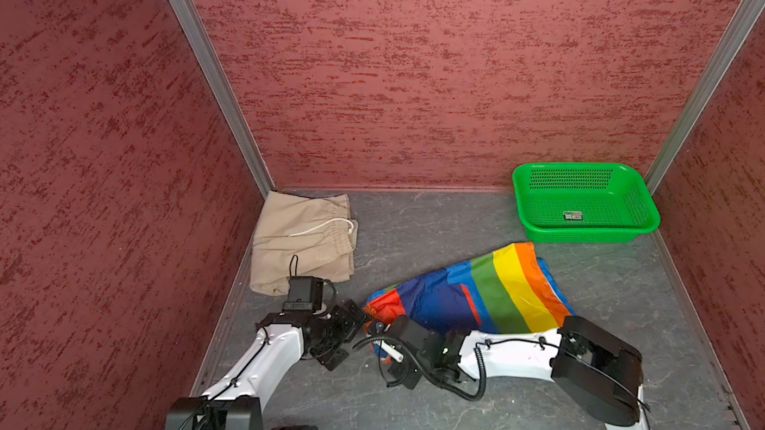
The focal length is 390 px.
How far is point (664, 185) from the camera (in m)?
1.197
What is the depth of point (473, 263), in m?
1.009
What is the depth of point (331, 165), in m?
1.202
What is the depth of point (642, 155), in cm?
117.3
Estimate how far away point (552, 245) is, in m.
1.116
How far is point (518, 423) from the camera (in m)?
0.816
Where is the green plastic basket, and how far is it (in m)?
(606, 204), 1.212 m
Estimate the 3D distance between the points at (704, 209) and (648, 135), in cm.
25.6
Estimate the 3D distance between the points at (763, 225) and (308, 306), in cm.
93.3
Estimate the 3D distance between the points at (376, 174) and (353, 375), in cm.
60.6
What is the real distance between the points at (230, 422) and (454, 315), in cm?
58.1
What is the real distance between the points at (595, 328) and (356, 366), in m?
0.562
